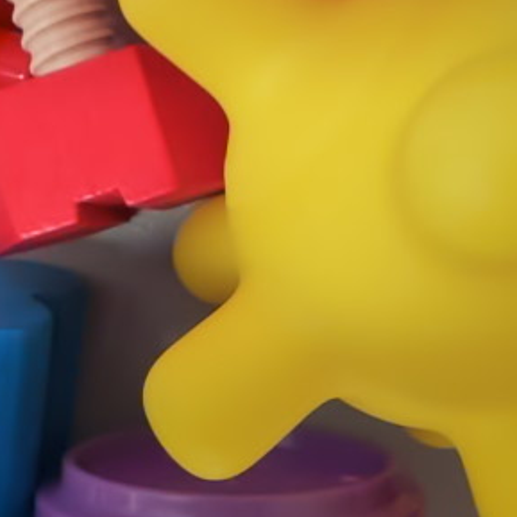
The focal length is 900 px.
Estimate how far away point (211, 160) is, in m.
0.10
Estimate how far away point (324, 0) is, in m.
0.08
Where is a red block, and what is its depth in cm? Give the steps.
Location: (102, 138)
Edge pixels: (67, 68), (117, 223)
Apparent size = √((117 - 67)² + (223 - 68)²) = 163 px
Real size ≈ 1.9 cm
Depth = focal length × real size / apparent size = 900 × 1.9 / 163 = 10.5 cm
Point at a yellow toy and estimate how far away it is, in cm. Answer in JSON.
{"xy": [480, 190], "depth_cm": 7.5}
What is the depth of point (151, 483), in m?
0.11
